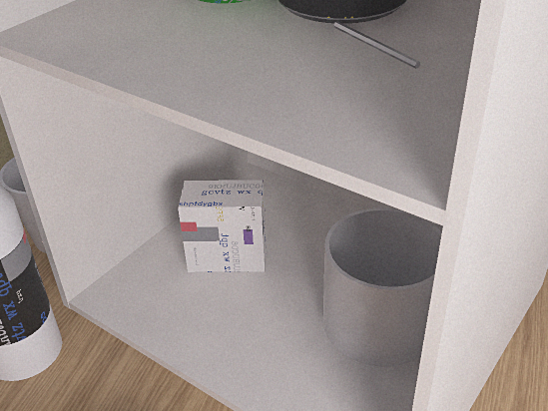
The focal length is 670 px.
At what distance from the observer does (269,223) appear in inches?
24.59

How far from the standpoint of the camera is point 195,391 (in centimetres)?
48.7

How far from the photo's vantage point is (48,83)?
461mm

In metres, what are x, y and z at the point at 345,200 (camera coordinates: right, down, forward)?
(0.069, -0.005, 0.648)

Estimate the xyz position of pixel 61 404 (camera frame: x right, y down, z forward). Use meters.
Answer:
(-0.155, 0.145, 0.482)

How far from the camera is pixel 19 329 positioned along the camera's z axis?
0.473 meters

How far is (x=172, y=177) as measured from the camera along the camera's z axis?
1.998 ft

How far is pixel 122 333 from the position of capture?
52.3 centimetres

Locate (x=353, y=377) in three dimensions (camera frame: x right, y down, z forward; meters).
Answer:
(0.058, 0.125, 0.484)

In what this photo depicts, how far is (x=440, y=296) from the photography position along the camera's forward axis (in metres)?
0.291

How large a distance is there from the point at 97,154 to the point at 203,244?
0.112m

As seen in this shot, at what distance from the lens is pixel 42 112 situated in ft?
1.526

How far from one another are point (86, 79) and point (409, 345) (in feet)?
0.940

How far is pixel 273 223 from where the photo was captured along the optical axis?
0.625 meters

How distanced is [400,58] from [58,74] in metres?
0.192
